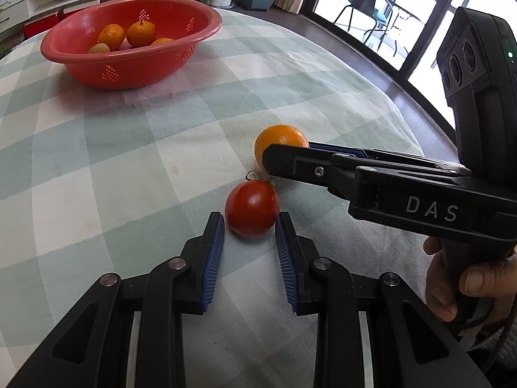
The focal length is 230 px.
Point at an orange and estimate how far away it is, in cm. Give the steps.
Position in the image: (282, 133)
Edges: (254, 152), (300, 131)
Span in pixels = √((300 - 254)² + (152 - 131)²) = 51 px
True span ≈ 3.4 cm
Depth = focal length · true span / span in pixels = 230 · 3.4 / 51 = 15.3 cm
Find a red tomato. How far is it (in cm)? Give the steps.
Position in the image: (253, 204)
Edges: (252, 180), (252, 237)
Span in pixels = 237 - 180 = 57 px
True span ≈ 3.2 cm
Depth = focal length · true span / span in pixels = 230 · 3.2 / 57 = 12.9 cm
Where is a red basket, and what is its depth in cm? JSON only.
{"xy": [188, 21], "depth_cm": 24.4}
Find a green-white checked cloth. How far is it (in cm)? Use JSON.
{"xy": [79, 183], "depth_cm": 12.7}
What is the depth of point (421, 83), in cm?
158.9
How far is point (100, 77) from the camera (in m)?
0.158
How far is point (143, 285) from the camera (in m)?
0.070
